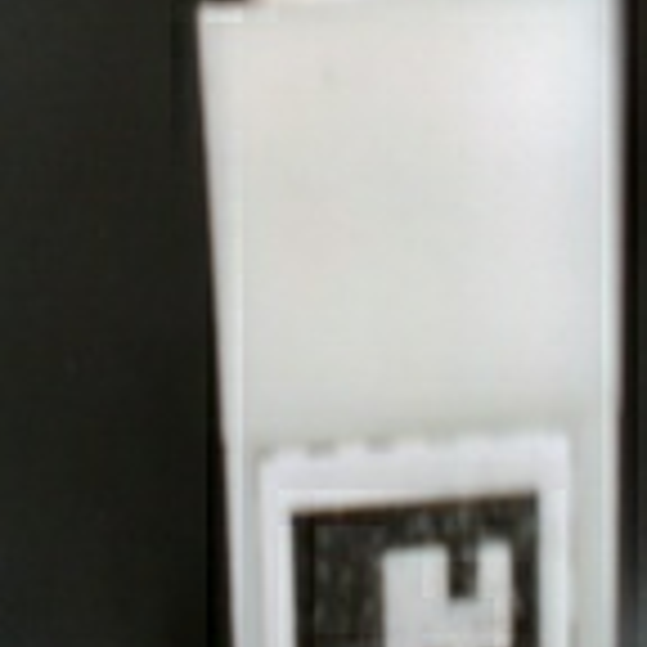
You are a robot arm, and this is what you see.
Question: If you measured straight from point 635,240 to point 132,545 with a ruler, what would you get?
[A] 4 centimeters
[B] 3 centimeters
[C] 7 centimeters
Answer: C

Question: How much distance separates the camera from point 635,240?
[A] 13 centimeters
[B] 9 centimeters
Answer: B

Question: I'd like the distance from the camera to point 163,69.
[A] 5 centimeters
[B] 8 centimeters
Answer: B

